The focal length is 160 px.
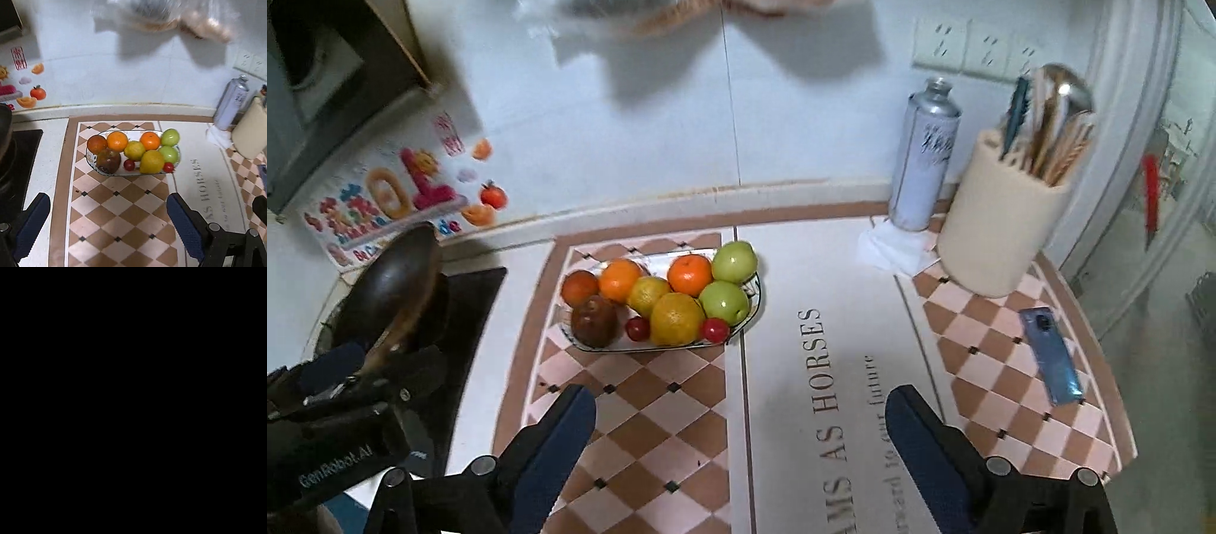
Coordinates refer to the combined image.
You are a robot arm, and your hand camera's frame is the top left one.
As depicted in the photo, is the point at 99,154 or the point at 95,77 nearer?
the point at 99,154

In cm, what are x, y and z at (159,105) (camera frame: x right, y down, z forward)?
(10.0, -10.6, 58.6)

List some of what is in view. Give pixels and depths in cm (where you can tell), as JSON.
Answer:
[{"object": "white plate", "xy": [158, 172]}, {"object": "dark red apple", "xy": [108, 160], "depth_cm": 37.9}]

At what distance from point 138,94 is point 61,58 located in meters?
0.28

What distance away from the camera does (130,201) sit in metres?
0.38

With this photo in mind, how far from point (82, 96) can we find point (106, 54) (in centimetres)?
17.3

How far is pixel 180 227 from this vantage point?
88mm

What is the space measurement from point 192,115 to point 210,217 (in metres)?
0.41

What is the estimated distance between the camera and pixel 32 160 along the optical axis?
410 mm

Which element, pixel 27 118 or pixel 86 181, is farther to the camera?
pixel 27 118

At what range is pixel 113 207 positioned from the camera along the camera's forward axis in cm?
35.9

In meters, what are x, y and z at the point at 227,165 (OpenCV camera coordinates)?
(0.343, 0.103, 0.488)

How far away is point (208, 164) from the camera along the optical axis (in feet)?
1.57

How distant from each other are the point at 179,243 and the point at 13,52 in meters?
0.71

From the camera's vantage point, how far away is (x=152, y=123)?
22.70 inches

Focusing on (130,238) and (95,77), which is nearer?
(130,238)

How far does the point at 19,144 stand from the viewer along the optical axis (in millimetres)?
446

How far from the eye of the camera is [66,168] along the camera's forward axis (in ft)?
1.36
